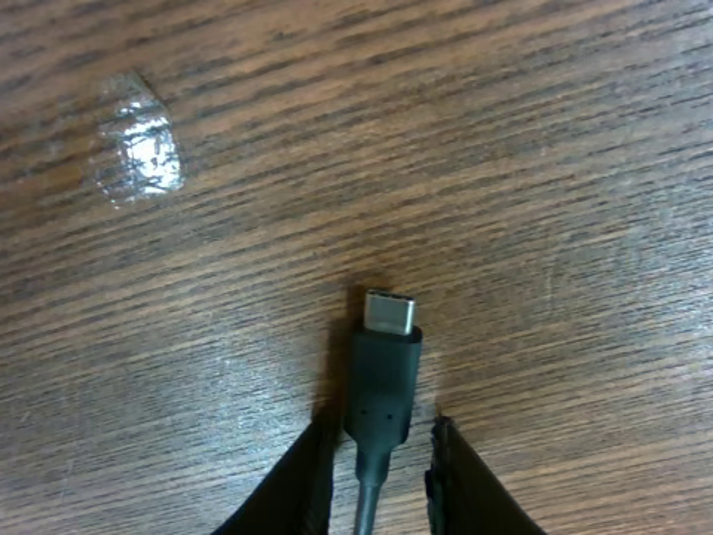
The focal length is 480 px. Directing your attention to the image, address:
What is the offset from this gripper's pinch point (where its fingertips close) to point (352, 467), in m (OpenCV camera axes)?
(-0.006, 0.006, 0.004)

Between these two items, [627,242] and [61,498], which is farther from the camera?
[61,498]

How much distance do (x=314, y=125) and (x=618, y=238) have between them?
0.052 metres

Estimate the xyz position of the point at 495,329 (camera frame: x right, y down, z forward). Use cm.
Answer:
(2.5, 1.1, 8.4)

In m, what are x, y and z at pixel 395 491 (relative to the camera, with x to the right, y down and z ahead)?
(0.008, 0.047, 0.101)

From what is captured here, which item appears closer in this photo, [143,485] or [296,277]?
[296,277]

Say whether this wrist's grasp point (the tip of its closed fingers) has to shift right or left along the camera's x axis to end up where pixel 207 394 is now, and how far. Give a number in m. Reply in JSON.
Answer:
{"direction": "left", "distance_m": 0.033}

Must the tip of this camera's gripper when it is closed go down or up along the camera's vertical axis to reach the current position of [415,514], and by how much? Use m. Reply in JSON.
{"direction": "down", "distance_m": 0.019}

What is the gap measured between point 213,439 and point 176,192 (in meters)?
0.050

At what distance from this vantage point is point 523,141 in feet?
0.232

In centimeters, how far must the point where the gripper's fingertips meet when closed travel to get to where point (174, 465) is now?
4.3

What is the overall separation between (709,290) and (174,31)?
94mm

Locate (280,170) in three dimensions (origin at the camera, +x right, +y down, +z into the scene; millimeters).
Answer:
(-12, -15, 75)

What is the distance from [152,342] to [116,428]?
0.023 meters

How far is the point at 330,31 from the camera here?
0.066 m

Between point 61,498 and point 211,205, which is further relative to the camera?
point 61,498

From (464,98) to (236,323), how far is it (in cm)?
5.3

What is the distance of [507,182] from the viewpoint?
7.3 cm

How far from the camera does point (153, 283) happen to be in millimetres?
83

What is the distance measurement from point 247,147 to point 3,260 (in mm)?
47

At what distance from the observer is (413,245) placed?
0.078 meters

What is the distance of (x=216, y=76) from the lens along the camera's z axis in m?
0.070

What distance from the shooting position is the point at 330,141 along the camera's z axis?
7.2 cm

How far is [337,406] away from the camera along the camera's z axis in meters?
0.093

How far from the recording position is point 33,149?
0.075m
